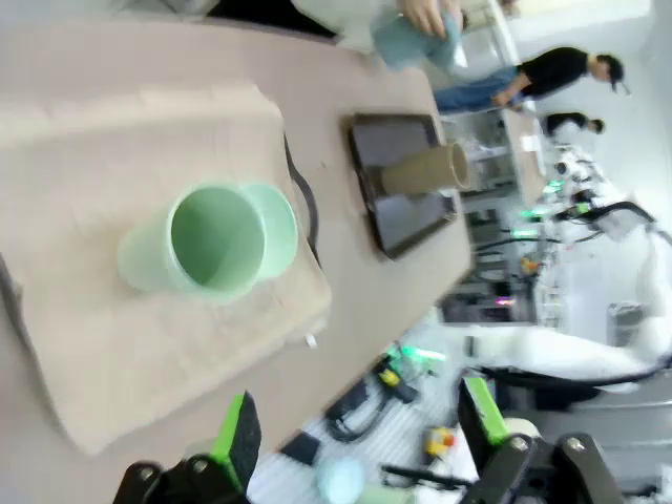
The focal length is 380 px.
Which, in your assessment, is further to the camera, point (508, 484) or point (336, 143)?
point (336, 143)

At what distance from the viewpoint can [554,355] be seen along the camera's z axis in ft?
2.648

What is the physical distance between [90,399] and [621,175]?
4563 millimetres

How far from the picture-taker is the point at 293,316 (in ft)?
1.670

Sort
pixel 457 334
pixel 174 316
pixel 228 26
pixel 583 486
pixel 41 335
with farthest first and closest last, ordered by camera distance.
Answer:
pixel 457 334
pixel 228 26
pixel 174 316
pixel 41 335
pixel 583 486

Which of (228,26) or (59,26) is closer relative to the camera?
(59,26)

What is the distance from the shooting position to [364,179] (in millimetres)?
683

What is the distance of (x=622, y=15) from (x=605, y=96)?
95.5 centimetres

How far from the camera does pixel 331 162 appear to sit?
637mm

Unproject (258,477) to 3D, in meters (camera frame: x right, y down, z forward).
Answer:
(-0.143, 0.405, 0.615)

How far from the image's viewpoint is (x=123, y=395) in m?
0.332

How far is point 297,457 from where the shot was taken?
2.216 feet

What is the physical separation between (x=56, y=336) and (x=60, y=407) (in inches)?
2.70

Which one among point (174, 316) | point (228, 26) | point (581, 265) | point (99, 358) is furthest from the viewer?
point (581, 265)

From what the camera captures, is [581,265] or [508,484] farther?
[581,265]

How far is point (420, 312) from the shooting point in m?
0.823

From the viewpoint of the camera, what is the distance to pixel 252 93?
0.510 metres

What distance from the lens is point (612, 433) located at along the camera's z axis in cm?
253.2

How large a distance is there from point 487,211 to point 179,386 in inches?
95.31

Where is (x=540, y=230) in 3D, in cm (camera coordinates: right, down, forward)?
(133.7, -18.0, 225.0)

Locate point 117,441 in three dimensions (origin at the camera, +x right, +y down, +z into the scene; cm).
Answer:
(-23.2, 19.4, 32.4)

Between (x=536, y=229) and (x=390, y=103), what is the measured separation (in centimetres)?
187.9

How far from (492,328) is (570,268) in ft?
5.361
